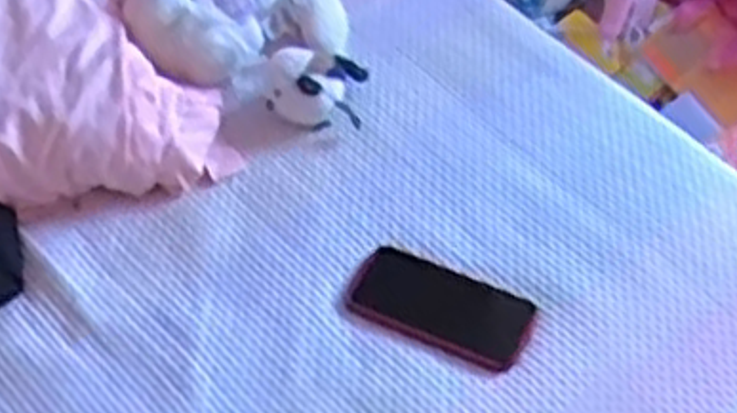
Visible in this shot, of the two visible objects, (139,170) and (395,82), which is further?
(395,82)

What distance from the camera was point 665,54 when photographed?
2.01 metres

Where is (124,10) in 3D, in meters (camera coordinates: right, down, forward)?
(-0.259, -0.209, 1.273)

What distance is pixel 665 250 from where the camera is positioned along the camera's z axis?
1176mm

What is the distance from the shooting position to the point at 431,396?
3.513 feet

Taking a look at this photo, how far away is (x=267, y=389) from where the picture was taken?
1079 mm

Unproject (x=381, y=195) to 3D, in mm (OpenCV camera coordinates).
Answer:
(14, -12, 1222)

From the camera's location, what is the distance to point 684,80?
2.02 metres

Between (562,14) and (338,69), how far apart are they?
3.239ft

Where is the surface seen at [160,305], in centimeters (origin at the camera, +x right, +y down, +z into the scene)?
(-19.8, 9.5, 114.4)

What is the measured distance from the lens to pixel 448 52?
134.4 cm

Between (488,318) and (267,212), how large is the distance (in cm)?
25.3

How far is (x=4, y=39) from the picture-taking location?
1.20m

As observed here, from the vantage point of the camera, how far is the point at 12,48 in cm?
120.0

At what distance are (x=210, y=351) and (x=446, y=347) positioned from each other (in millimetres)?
220

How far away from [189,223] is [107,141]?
11.6cm

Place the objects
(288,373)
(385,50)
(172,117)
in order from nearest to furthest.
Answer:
(288,373) < (172,117) < (385,50)

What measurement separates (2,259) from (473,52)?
554 millimetres

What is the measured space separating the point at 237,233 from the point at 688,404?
468 mm

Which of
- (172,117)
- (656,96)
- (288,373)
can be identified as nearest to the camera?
(288,373)

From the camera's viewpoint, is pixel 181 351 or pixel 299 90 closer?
pixel 181 351

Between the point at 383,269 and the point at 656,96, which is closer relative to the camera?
the point at 383,269

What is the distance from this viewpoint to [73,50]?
1199 mm
